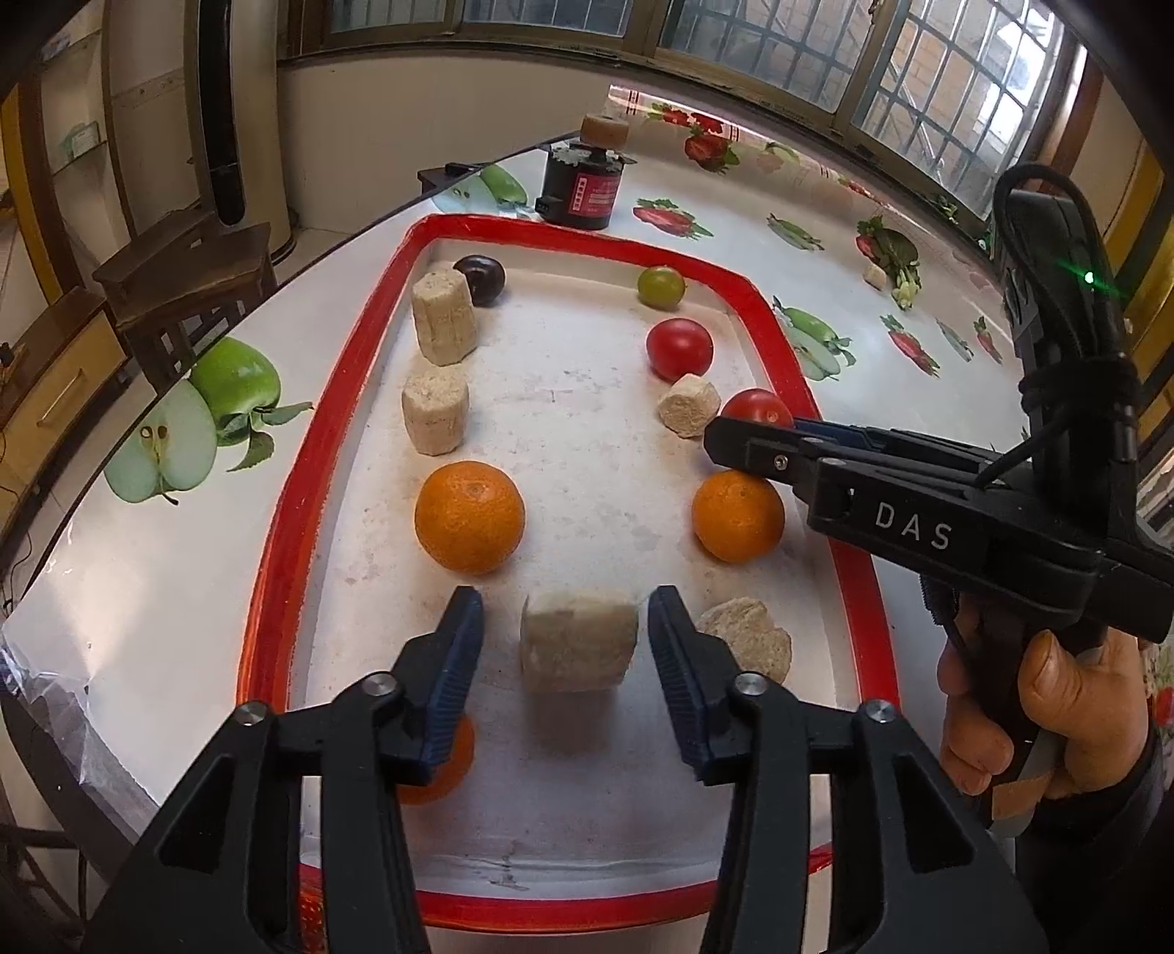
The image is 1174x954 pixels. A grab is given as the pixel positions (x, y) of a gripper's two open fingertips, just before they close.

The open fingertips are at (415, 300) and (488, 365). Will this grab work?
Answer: Yes

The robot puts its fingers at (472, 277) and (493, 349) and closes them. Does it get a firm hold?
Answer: No

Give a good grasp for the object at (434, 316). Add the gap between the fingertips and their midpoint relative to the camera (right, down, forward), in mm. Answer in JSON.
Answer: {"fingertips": [[397, 360], [479, 310]], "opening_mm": 51, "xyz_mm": [-56, -68, 194]}

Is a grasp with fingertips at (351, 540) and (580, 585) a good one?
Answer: No

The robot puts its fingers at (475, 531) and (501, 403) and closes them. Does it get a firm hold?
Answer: No

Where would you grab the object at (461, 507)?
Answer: [[386, 530], [553, 533]]

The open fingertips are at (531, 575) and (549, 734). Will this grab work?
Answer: Yes

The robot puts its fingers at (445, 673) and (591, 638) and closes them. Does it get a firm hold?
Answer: No

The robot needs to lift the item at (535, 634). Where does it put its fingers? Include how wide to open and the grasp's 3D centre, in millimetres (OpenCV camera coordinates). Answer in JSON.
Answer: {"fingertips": [[478, 651], [646, 651]], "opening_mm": 53, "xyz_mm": [0, 52, 130]}

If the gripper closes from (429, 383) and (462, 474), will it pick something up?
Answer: Yes

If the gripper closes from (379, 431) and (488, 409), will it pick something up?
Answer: Yes

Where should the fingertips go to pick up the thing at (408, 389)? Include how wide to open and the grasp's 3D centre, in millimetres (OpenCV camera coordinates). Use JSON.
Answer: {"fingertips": [[379, 432], [494, 423]], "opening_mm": 45, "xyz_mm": [-49, -21, 168]}

